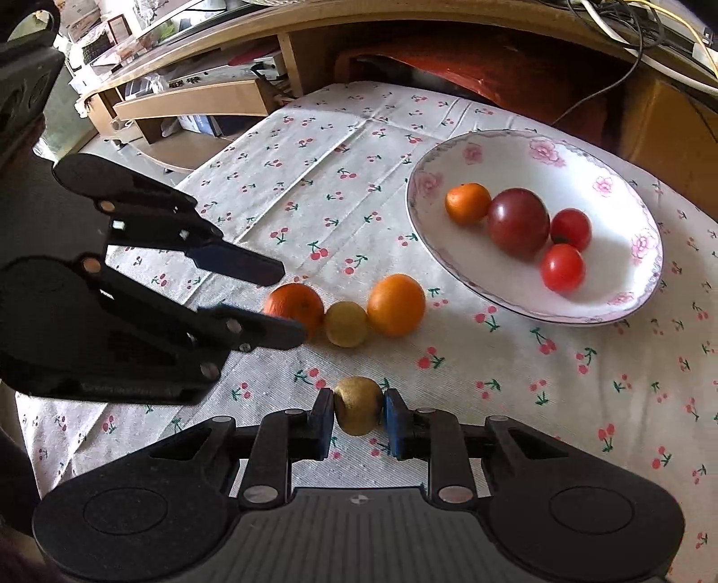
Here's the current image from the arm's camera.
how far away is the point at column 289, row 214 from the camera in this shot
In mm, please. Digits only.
252
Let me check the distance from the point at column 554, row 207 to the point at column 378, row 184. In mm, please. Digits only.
142
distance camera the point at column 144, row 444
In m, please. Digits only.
0.171
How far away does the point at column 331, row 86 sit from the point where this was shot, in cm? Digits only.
36.0
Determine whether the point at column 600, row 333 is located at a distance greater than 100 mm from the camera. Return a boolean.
True
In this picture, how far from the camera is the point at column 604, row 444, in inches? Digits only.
5.3
